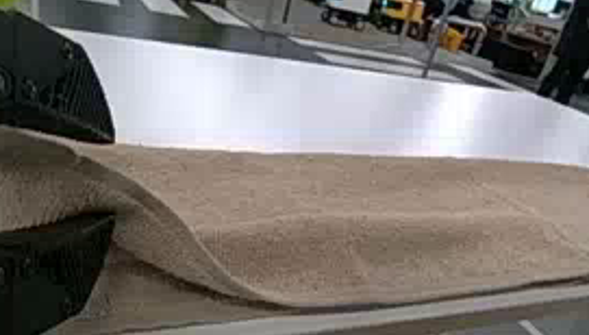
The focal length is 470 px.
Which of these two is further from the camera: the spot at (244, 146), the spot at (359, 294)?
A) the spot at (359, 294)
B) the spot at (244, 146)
B
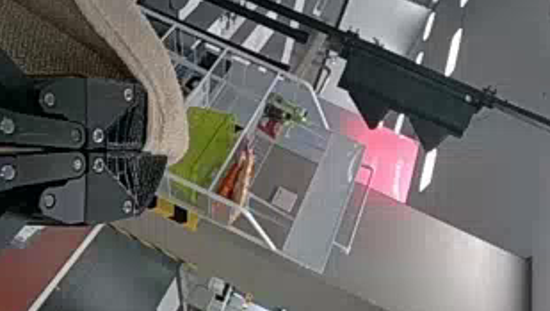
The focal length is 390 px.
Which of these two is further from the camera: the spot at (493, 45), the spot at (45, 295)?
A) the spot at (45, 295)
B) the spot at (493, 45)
B
